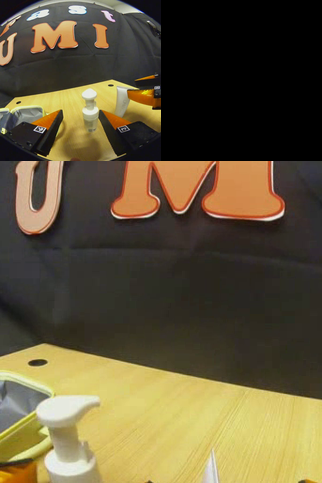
From the camera, how far is the pump bottle @ (70, 454)? Measure in cm.
Answer: 19.9 cm from the camera.
How much more depth does the point at (269, 354) have than the table @ (295, 449)? Measure in cm.
Answer: Estimated 17.5 cm.
Quick one: depth of the point at (304, 294)? Measure in cm.
Answer: 48.2 cm or so.
